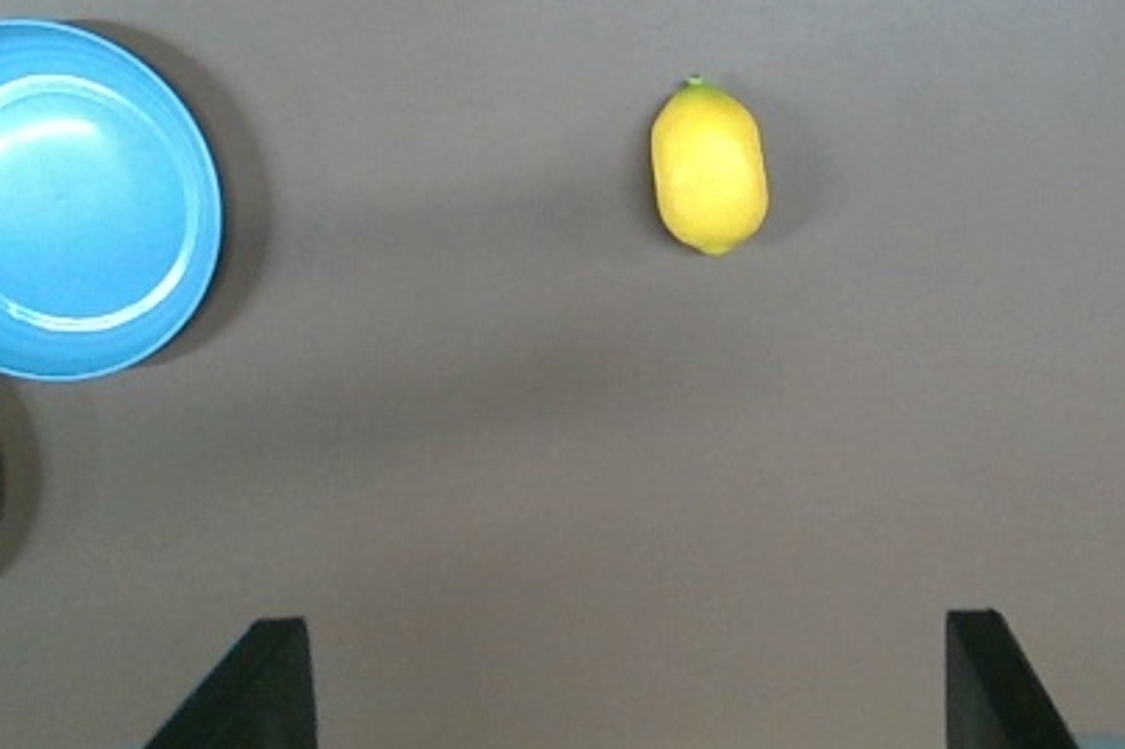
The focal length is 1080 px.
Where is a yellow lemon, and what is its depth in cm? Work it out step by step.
Position in the image: (711, 187)
Edges: (699, 78), (718, 252)
Span in the image = sqrt((718 - 699)**2 + (252 - 78)**2) = 175 px
Physical span ~ 9.2 cm
Depth = focal length * physical span / span in the image = 1080 * 9.2 / 175 = 56.8 cm
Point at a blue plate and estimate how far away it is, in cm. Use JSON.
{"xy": [37, 182], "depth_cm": 59.3}
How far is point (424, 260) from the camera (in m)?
0.61
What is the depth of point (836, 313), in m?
0.61
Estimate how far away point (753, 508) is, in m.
0.64
